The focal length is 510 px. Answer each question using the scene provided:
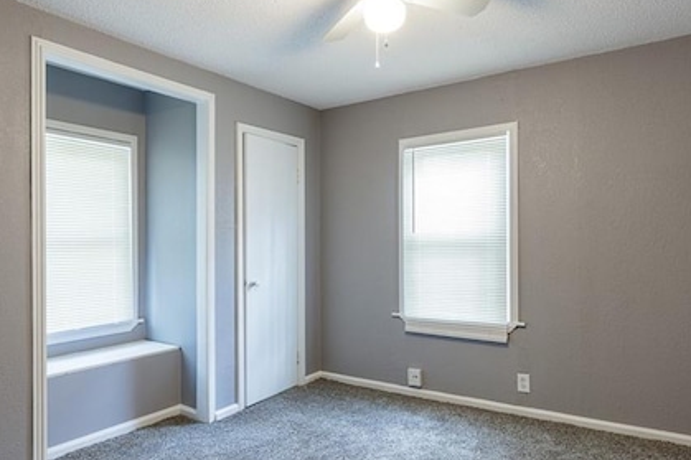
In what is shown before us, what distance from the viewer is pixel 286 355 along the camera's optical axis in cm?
420

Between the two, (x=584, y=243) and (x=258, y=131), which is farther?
(x=258, y=131)

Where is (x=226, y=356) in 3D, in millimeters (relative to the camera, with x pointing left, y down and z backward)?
(858, 922, -3665)

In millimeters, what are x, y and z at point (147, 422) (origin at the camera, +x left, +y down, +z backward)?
(1345, 1316, -3434)

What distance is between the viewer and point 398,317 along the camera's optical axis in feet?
13.5

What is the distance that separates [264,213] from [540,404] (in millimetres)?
2446

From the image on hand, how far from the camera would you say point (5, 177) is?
8.13ft

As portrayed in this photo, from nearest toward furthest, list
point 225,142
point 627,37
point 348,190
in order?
point 627,37 < point 225,142 < point 348,190

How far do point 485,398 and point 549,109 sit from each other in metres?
2.08

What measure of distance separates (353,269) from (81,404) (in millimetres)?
2240

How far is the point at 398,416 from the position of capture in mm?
3545

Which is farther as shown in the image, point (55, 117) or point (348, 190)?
point (348, 190)

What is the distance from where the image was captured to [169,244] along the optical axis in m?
3.82

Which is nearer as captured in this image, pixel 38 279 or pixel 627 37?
pixel 38 279

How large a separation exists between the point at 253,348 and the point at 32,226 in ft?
5.99

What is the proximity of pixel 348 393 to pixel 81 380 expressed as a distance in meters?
1.96

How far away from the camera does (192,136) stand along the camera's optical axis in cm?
371

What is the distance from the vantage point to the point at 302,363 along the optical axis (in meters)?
4.35

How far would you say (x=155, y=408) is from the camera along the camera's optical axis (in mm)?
3515

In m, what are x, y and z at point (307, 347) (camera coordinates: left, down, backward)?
(0.33, 1.03, -4.43)

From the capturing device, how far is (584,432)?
3.18 meters

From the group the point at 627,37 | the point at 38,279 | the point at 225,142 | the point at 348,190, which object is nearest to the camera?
the point at 38,279

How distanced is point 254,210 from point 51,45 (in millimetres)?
1688
